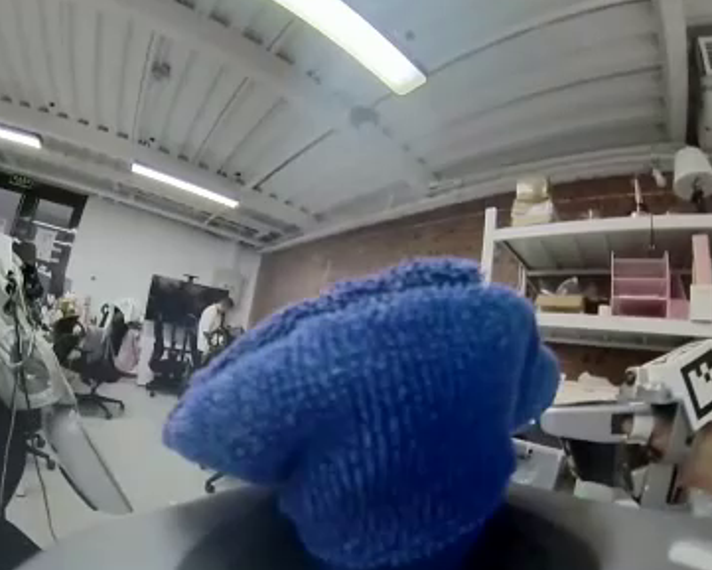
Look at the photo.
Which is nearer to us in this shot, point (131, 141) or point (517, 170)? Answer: point (517, 170)
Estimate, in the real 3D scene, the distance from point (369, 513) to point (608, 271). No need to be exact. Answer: 2.1 m
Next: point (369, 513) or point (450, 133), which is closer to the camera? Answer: point (369, 513)
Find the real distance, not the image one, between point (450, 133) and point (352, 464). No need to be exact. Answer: 2.5 m
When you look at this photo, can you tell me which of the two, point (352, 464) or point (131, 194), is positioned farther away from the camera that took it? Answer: point (131, 194)
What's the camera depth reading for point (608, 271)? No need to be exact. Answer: 1.5 m
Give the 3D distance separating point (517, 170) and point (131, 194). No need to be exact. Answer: 4.8 m
